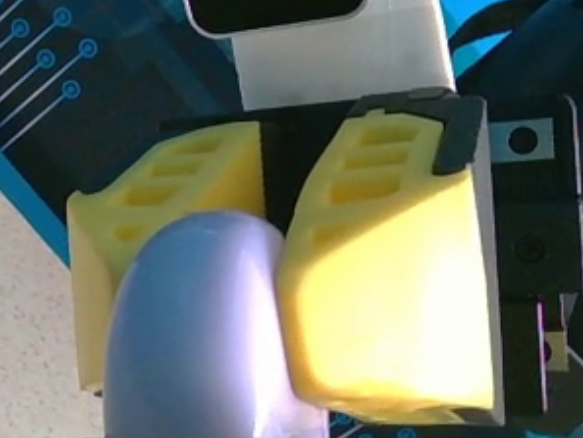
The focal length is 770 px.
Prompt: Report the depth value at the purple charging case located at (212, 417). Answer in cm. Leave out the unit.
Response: 7.9

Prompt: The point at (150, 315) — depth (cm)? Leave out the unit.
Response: 8.2

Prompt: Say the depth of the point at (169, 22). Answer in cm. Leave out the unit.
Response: 69.0

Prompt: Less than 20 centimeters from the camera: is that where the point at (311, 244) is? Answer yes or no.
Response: Yes.

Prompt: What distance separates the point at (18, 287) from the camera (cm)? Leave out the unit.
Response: 60.8

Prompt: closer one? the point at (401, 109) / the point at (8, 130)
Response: point at (401, 109)

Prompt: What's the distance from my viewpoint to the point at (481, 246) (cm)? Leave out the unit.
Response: 10.9

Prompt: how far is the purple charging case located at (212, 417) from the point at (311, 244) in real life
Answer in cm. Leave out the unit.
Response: 2.6

